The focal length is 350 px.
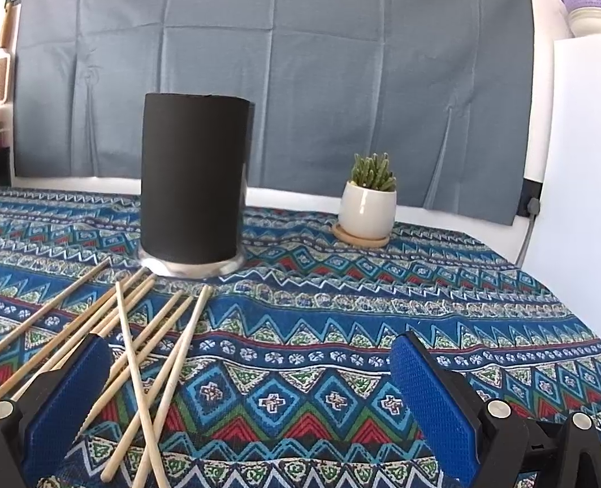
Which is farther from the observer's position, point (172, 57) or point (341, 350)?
point (172, 57)

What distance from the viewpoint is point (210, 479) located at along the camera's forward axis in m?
0.125

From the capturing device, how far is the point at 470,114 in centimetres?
62.5

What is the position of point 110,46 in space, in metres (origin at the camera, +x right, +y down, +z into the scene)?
(-0.355, -0.391, 0.525)

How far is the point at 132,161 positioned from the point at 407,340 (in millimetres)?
651

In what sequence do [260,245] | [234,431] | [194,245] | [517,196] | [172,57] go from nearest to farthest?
[234,431] < [194,245] < [260,245] < [172,57] < [517,196]

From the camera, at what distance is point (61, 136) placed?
1.895 ft

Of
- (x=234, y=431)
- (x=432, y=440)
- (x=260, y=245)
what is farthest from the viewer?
(x=260, y=245)

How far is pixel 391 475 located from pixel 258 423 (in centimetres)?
7.5

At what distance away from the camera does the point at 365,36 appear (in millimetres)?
562

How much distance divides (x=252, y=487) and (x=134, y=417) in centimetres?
6.8

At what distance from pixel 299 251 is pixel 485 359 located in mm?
228

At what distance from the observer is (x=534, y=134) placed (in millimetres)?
648

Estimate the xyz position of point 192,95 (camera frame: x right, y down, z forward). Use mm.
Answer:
(-85, -121, 255)

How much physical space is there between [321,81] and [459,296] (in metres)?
0.444

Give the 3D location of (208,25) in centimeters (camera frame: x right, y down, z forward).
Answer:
(-15.5, -40.5, 53.3)

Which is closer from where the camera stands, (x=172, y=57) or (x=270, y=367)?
(x=270, y=367)

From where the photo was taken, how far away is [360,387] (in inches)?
7.96

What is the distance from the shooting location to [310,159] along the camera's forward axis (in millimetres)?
638

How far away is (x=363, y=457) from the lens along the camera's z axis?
0.492 ft

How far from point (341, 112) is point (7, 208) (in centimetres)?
59.5

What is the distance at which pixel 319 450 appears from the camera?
0.494 ft
